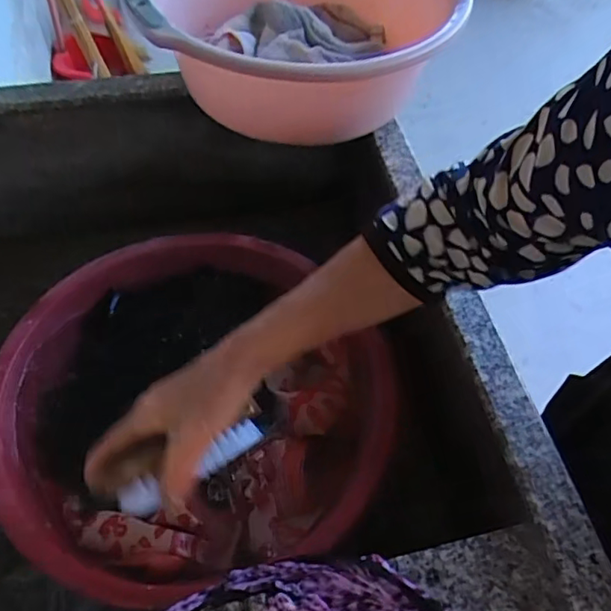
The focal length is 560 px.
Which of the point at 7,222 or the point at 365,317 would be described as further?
the point at 7,222

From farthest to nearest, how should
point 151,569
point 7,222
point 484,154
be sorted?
point 7,222 → point 151,569 → point 484,154

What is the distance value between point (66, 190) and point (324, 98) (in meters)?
0.37

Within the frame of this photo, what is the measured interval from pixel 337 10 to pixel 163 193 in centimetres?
30.6

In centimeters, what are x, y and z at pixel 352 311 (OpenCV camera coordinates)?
(3.3, 0.5, 38.8)

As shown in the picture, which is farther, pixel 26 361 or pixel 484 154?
pixel 26 361

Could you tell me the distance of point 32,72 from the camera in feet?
5.33

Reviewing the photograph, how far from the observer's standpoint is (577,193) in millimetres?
279

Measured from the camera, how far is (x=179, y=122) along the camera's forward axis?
0.66 meters

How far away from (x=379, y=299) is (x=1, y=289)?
0.58 m

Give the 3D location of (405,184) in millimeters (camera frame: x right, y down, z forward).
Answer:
(101, -120, 568)

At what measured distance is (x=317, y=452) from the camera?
20.86 inches

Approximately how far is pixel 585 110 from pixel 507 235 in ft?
0.30

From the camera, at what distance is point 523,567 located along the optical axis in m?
0.39

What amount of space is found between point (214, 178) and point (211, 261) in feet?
0.52

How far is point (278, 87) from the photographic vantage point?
19.23 inches

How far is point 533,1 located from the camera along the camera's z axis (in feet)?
8.16

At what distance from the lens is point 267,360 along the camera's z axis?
0.38 metres

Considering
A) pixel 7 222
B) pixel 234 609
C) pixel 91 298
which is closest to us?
pixel 234 609

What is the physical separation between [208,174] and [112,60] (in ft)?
4.24

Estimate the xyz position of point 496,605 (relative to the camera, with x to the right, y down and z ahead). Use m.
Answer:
(0.134, 0.211, 0.378)

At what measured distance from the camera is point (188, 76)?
1.726 feet
